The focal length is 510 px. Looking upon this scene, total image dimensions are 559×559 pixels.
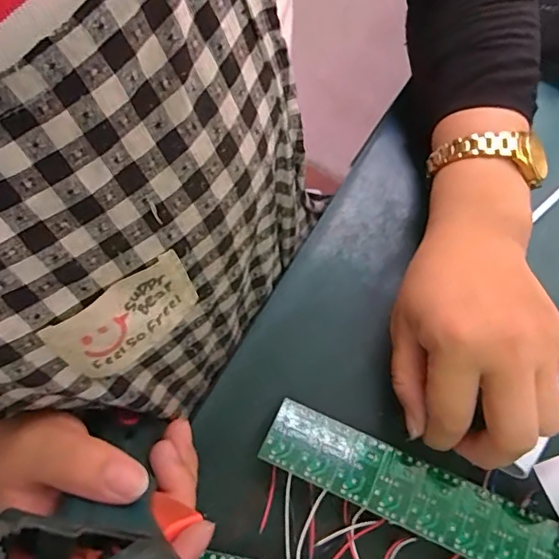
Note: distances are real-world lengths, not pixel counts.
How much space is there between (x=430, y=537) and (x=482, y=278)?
0.427 ft

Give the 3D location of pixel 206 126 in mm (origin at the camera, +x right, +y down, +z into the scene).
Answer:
(-27, -56, 189)

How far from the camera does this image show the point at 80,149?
172 millimetres

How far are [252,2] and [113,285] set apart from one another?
4.68 inches

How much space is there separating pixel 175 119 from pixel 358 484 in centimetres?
19.3

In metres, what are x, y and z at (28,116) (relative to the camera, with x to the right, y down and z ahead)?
(-0.077, -0.050, 0.161)

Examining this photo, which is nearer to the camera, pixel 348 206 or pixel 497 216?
pixel 497 216

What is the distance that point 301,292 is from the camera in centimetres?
31.4

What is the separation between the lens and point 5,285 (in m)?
0.179

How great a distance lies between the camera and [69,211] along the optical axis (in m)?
0.180

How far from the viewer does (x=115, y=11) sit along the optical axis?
0.517ft

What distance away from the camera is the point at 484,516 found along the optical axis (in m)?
0.249

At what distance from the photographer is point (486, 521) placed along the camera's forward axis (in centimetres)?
24.8

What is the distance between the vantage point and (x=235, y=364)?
11.90 inches

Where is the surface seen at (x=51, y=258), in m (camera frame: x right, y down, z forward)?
(-0.081, -0.007, 0.184)

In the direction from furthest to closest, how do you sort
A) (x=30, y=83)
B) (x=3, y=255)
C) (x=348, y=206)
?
(x=348, y=206) > (x=3, y=255) > (x=30, y=83)

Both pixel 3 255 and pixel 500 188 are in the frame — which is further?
pixel 500 188

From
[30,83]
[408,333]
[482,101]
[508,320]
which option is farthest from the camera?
[482,101]

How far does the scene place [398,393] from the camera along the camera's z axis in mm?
258

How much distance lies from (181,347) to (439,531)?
0.158 metres

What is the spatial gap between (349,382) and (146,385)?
0.113 m

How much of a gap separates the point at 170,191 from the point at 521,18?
9.53 inches

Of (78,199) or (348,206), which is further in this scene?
(348,206)
